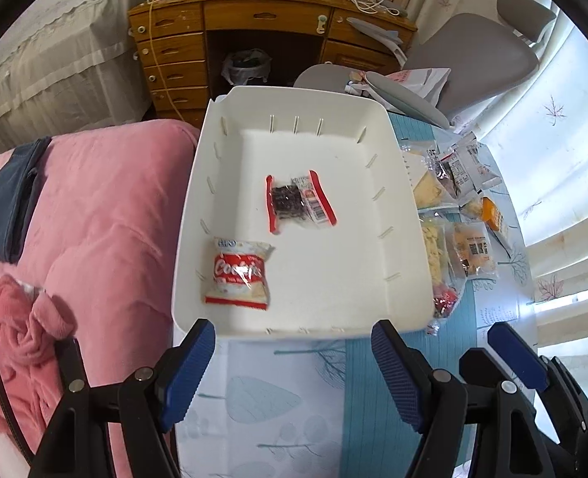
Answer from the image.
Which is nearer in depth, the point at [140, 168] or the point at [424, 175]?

The point at [424, 175].

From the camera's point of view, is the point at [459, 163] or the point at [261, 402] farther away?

The point at [459, 163].

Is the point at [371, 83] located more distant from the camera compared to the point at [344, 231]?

Yes.

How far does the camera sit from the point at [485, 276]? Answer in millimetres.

348 millimetres.

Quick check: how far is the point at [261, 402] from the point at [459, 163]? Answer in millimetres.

449 millimetres.

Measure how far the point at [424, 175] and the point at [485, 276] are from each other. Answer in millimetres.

209 millimetres.

